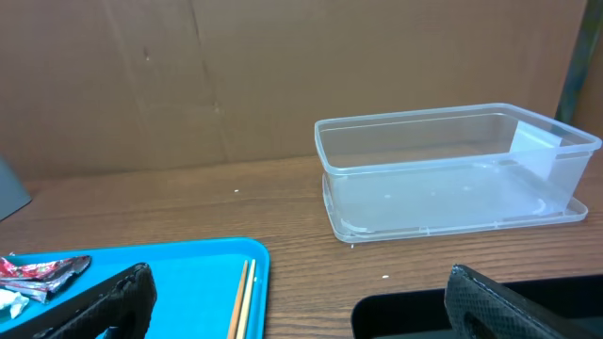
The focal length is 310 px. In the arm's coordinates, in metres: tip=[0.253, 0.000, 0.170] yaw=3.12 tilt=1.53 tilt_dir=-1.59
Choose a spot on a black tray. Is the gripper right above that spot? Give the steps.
Black tray: pixel (396, 318)
Spot straight below the gripper: below the picture
Offset right in the picture ≈ 0.067 m
Offset up in the picture ≈ 0.106 m
Picture right, in the arm's axes = (cos(yaw), sin(yaw)) = (cos(3.12), sin(3.12)) = (-1.000, 0.022)
Picture up, in the arm's axes = (-sin(yaw), cos(yaw)) = (-0.022, -1.000)
Move = offset right · picture right + offset up · picture up = 0.067 · (-1.000, 0.022) + 0.106 · (-0.022, -1.000) = (-0.069, -0.105) m
New position = tip + move = (0.253, 0.000) + (-0.069, -0.105) = (0.184, -0.105) m
Distance to move = √((-0.069)² + (-0.105)²) = 0.126 m
Lined up (within 0.02 m)? 0.126 ≥ 0.02, so no
